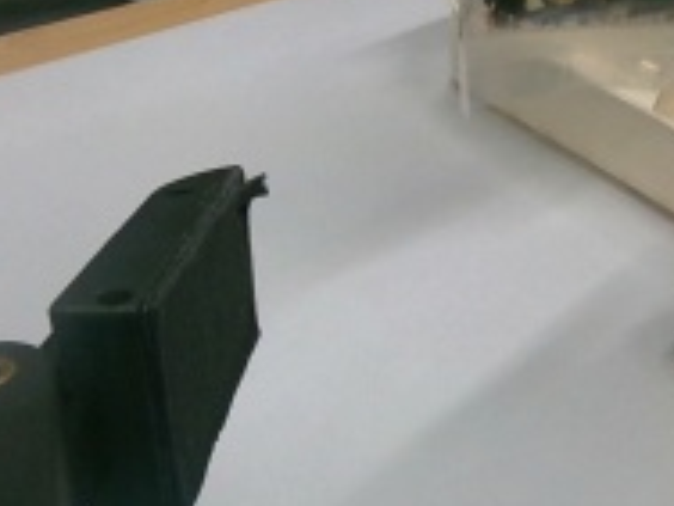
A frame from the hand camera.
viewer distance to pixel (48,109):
410 millimetres
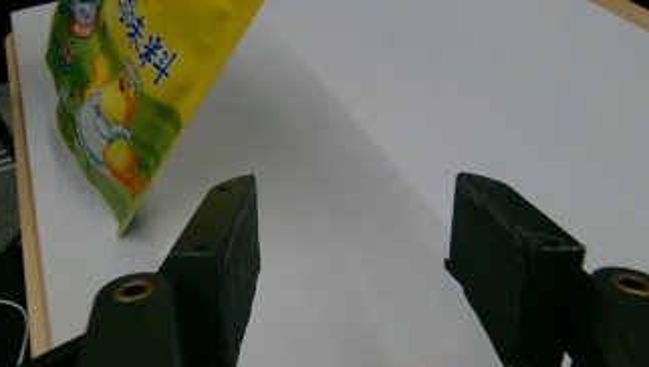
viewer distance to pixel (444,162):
290 millimetres
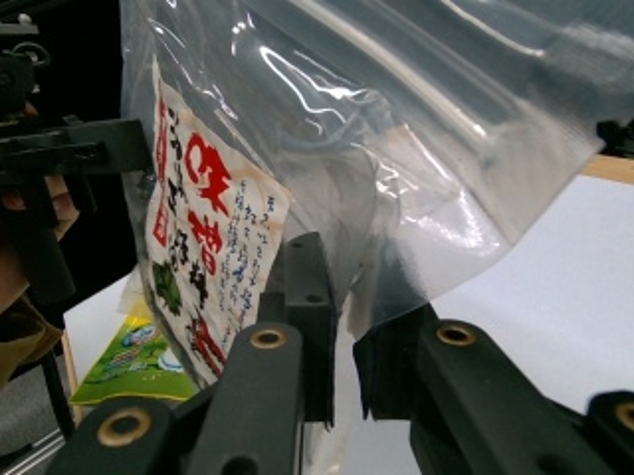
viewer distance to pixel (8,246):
264 millimetres
